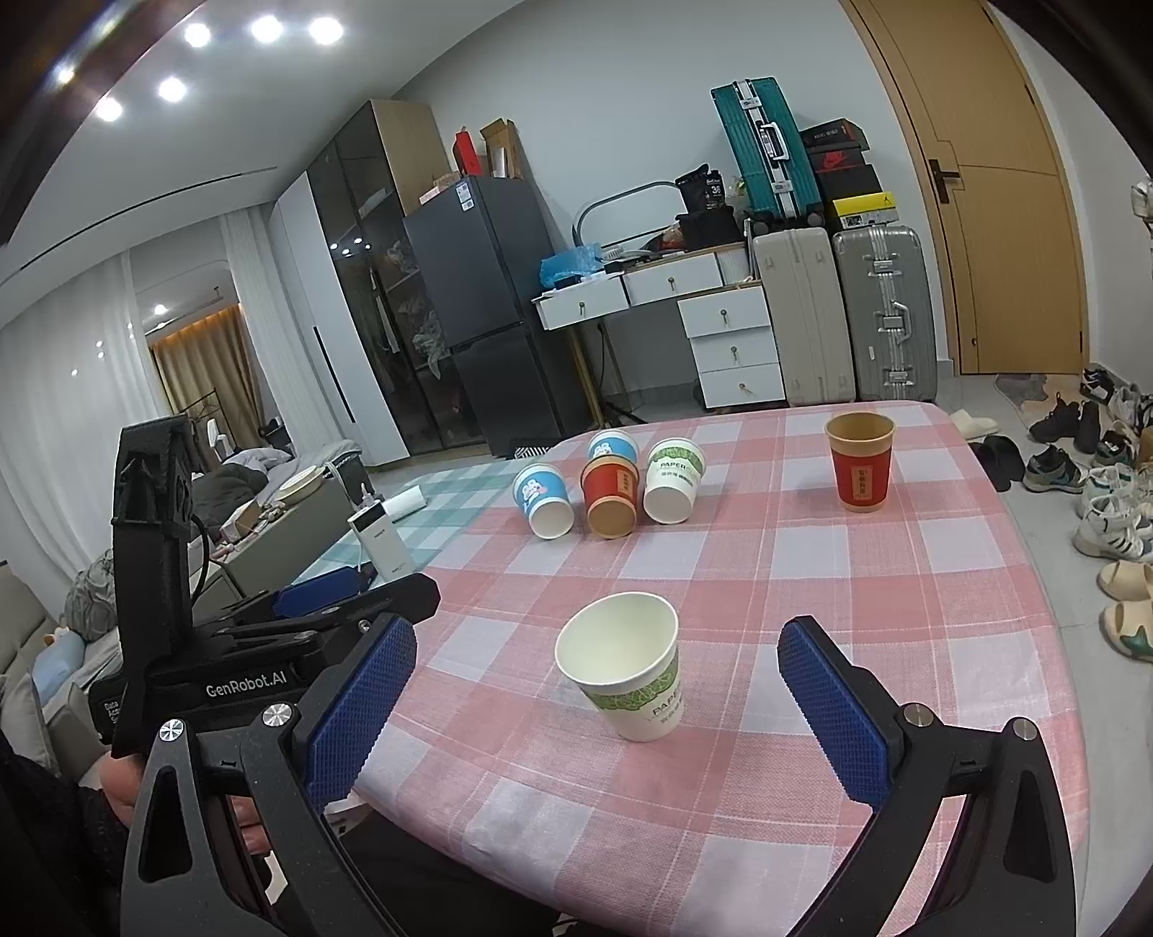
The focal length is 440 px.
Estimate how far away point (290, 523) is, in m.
1.034
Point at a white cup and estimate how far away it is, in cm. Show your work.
Position in the image: (672, 481)
Edges: (645, 477), (700, 484)
Size in the image = sqrt((700 - 645)**2 + (484 - 477)**2) = 55 px
Actual size ~ 6.1 cm
Distance = focal length * actual size / size in the image = 440 * 6.1 / 55 = 48.8 cm
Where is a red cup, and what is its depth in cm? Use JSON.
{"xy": [611, 498], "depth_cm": 48.0}
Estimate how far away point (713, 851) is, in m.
0.184
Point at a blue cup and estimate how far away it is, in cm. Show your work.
Position in the image: (542, 499)
Edges: (522, 512), (566, 490)
Size in the image = sqrt((566 - 522)**2 + (512 - 490)**2) = 49 px
Actual size ~ 6.0 cm
Distance = focal length * actual size / size in the image = 440 * 6.0 / 49 = 53.9 cm
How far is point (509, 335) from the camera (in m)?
2.180
